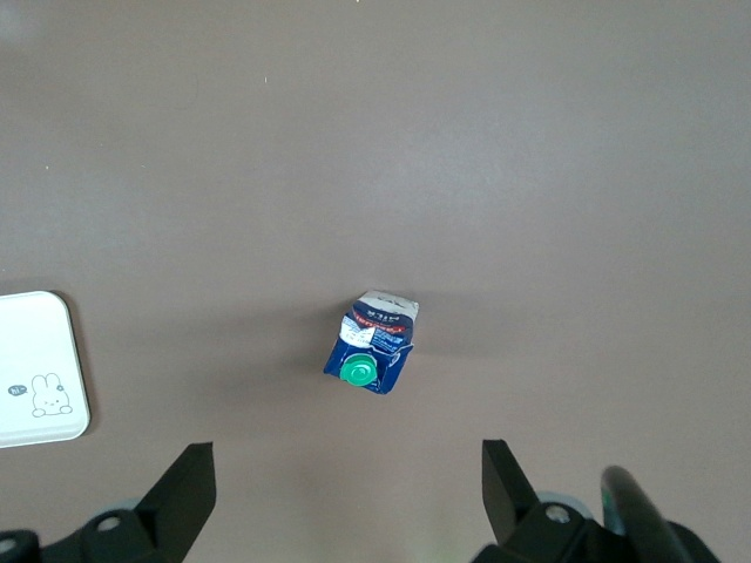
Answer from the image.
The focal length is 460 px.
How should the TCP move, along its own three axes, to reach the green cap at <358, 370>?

0.6 cm left, 5.4 cm down, 26.5 cm forward

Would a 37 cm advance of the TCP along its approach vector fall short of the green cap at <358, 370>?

Nope

